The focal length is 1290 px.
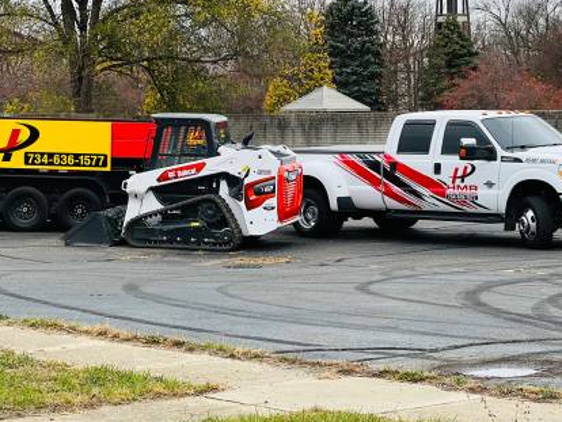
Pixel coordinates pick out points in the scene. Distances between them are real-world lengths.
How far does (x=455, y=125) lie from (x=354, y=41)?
51845 millimetres

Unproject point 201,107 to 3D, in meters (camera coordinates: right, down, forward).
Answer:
(-2.40, -3.12, 38.80)

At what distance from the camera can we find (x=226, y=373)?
10.2 meters

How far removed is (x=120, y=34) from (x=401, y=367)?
27400mm

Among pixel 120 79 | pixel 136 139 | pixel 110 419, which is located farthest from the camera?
pixel 120 79

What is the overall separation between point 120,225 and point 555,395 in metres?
14.5

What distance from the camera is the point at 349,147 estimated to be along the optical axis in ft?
78.3

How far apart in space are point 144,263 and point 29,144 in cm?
617

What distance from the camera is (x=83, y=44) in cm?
3693

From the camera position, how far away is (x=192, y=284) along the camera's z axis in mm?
16983

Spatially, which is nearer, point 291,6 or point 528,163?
point 528,163

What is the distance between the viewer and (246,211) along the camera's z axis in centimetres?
2140

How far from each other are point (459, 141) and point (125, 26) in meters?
17.1

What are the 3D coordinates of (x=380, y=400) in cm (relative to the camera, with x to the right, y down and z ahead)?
(70, 133, 905)

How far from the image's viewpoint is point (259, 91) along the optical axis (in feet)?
153

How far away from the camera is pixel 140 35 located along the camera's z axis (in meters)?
36.6

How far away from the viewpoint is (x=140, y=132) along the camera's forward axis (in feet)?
80.8

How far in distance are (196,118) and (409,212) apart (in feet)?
13.3

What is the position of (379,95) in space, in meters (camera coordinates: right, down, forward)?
(5.76, -6.75, 75.11)

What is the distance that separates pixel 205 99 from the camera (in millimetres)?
38638

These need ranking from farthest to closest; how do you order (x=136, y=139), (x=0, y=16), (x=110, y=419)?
(x=0, y=16)
(x=136, y=139)
(x=110, y=419)

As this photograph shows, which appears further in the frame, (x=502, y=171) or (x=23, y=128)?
(x=23, y=128)
